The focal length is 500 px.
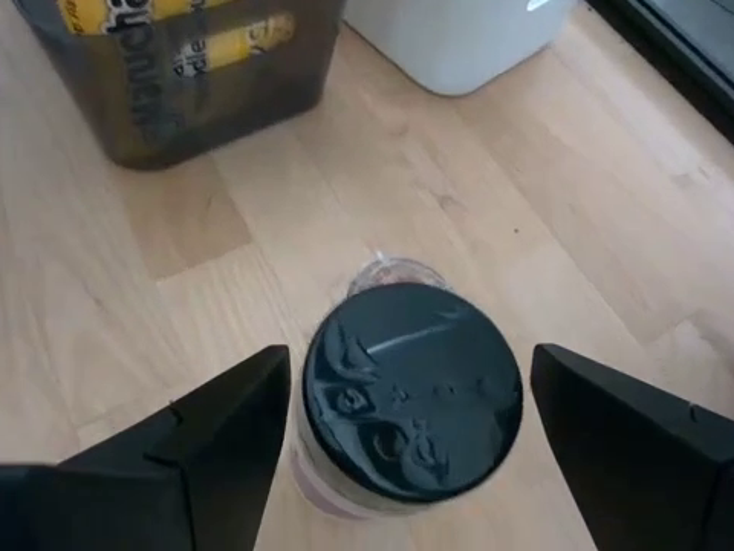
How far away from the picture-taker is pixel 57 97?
9.89 inches

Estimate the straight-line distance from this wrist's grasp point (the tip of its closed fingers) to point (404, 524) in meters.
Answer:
0.106

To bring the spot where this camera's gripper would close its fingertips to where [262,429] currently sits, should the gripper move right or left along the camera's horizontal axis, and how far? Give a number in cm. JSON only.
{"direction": "left", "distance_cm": 2.8}

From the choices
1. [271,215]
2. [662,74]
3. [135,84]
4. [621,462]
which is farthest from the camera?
[662,74]

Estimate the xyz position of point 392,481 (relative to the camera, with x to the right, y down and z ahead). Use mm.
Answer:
(4, 35, 83)

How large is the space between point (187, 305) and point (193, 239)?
33 mm

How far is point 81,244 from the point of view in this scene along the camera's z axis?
0.217 metres

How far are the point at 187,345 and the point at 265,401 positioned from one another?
13.0cm

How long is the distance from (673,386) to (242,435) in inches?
8.79

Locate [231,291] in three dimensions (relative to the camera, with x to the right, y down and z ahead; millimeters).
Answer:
(-60, 7, 217)

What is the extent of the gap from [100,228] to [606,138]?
0.928ft

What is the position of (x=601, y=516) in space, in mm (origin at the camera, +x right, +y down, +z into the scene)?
(39, 40, 82)

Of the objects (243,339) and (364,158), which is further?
(364,158)

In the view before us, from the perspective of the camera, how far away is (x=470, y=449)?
8.8 centimetres

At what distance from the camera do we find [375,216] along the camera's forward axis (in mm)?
247

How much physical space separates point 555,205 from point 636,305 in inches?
2.58

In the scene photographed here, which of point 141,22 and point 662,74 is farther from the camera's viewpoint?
point 662,74

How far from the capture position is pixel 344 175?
0.256 meters

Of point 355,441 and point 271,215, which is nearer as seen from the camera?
point 355,441

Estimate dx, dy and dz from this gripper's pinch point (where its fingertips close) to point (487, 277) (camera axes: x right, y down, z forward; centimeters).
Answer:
(4.9, -1.8, 13.2)

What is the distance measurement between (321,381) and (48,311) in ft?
0.545

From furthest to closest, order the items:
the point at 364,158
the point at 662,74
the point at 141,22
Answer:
1. the point at 662,74
2. the point at 364,158
3. the point at 141,22

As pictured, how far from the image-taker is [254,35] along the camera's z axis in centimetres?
20.4

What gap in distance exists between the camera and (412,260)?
0.238 meters

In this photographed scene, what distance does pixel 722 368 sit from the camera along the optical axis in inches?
9.32

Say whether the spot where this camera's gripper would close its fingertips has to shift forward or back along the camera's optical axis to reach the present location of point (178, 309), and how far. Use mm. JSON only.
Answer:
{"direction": "forward", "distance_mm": 101}

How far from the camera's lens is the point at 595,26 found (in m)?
0.352
